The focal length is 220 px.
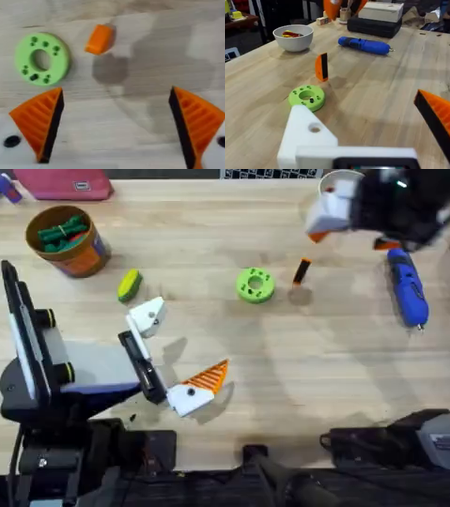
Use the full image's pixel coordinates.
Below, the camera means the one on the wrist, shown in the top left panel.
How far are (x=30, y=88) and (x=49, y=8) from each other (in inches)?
5.60

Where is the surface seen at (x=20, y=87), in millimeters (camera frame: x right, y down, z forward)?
(-164, 5, 400)

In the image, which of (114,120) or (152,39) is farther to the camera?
(114,120)

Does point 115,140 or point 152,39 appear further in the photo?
point 115,140

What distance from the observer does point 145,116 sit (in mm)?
391

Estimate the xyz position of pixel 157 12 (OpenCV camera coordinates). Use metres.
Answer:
(0.071, -0.114, 0.353)

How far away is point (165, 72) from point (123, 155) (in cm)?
17.0

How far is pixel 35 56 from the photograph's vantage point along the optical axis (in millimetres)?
384

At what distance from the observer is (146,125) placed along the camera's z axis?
0.40 metres

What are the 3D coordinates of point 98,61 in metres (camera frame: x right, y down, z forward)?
(-0.024, -0.039, 0.378)

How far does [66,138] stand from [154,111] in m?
0.17

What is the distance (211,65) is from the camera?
363 millimetres

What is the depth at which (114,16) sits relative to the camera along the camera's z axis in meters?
0.36

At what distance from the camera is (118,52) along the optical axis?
37.2cm

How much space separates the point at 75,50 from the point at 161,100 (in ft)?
0.55

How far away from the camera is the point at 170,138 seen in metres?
0.40

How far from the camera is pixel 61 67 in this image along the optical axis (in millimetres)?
365

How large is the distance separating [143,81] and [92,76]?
0.09m

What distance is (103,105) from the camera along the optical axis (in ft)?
1.29

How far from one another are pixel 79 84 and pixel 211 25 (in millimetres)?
236
